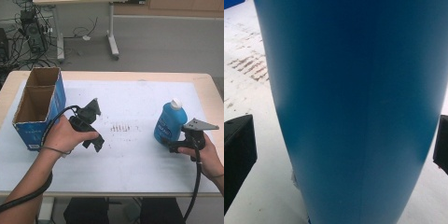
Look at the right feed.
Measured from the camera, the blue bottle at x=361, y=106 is 0.033 metres away.
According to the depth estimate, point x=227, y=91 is 0.203 metres from the camera.
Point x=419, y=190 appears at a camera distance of 0.127 metres.
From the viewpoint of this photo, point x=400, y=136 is 0.038 metres away.
